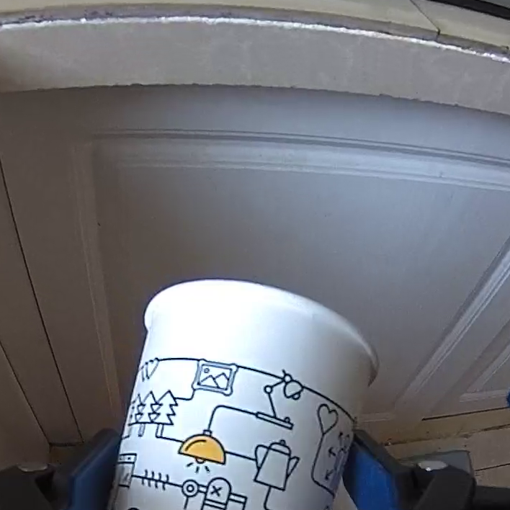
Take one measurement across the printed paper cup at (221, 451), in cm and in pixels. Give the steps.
Actual span: about 5.3 cm
Endpoints: (122, 431), (342, 477)
Span in the image = sqrt((342 - 122)^2 + (477 - 431)^2) = 225 px
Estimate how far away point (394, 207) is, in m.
0.465
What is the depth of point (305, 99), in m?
0.362
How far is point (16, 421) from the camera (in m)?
0.648
